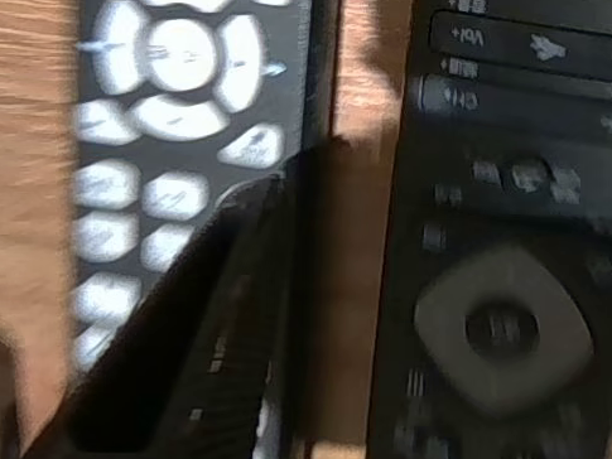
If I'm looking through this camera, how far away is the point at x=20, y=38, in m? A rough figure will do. Around 0.20 metres.
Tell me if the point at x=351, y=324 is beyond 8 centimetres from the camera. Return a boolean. true
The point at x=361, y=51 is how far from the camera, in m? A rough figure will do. Somewhere near 0.17 metres.
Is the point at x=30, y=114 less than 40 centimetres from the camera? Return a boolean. true
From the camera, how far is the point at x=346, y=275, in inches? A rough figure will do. About 7 inches from the camera.
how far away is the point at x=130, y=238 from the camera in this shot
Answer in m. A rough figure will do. About 0.19 metres.
